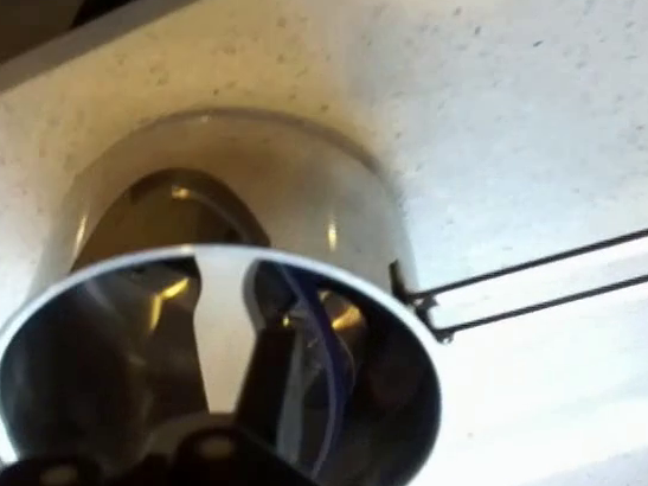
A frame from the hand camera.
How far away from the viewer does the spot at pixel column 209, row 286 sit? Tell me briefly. Depth: 0.370 metres.
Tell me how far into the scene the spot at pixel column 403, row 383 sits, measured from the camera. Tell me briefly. It's about 0.363 metres away.
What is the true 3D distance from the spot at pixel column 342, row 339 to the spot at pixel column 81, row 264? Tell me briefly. About 0.132 metres apart.
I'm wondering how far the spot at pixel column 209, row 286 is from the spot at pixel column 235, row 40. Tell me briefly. The distance is about 0.102 metres.
